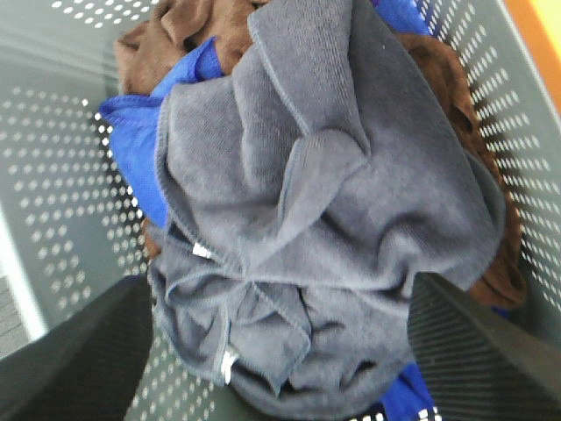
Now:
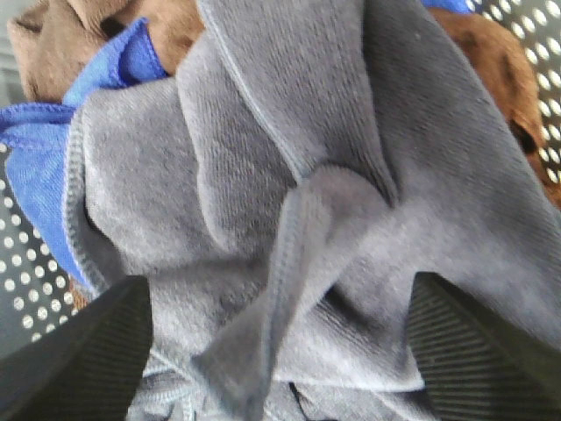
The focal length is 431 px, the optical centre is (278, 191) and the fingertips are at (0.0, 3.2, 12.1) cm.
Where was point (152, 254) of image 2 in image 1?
[207, 197]
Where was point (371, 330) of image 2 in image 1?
[354, 243]
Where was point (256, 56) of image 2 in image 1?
[283, 59]
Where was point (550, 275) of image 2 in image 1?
[461, 192]
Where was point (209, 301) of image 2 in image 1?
[246, 221]
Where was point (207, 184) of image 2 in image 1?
[248, 143]
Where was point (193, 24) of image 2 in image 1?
[243, 42]
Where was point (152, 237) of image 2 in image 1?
[208, 184]
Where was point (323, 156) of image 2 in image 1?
[323, 122]
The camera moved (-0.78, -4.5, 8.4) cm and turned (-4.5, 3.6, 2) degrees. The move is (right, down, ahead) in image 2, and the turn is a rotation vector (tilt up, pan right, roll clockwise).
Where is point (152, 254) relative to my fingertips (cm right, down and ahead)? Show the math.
Match in image 1: (207, 197)
Lens distortion: small
Without the rotation = (207, 197) rotated by (4.5, -3.6, -2) degrees = (178, 166)
Shift in y = 166 - 254 = -88 px
Pixels from centre = 166 - 191 = -25 px
Depth = (focal length × move down - pixels from centre × move ahead) / shift = (431 × (-4.5) - (-25) × 8.4) / (-88) = (-1939.5 - (-210)) / (-88) = -1729.5 / (-88) = 19.7 cm
Right of the camera = (x - centre x) × depth / focal length = (152 - 278) × 19.7 / 431 = -5.8 cm
Down from the camera = (y - centre y) × depth / focal length = (254 - 191) × 19.7 / 431 = 2.9 cm
Offset = (right, down, depth) - fingertips = (-5.8, 2.9, 19.7) - (0.0, 3.2, 12.1) = (-5.8, -0.3, 7.6) cm
Between the fingers? no
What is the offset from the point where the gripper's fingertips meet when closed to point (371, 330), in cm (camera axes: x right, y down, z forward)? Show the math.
Match in image 1: (354, 243)
Lens distortion: small
Without the rotation = (354, 243) rotated by (4.5, -3.6, -2) degrees = (327, 206)
Shift in y = 206 - 330 = -124 px
Pixels from centre = 206 - 191 = 15 px
Depth = (focal length × move down - pixels from centre × move ahead) / shift = (431 × (-4.5) - 15 × 8.4) / (-124) = (-1939.5 - 126) / (-124) = -2065.5 / (-124) = 16.7 cm
Right of the camera = (x - centre x) × depth / focal length = (371 - 278) × 16.7 / 431 = 3.6 cm
Down from the camera = (y - centre y) × depth / focal length = (330 - 191) × 16.7 / 431 = 5.4 cm
Offset = (right, down, depth) - fingertips = (3.6, 5.4, 16.7) - (0.0, 3.2, 12.1) = (3.6, 2.2, 4.6) cm
Between the fingers? no
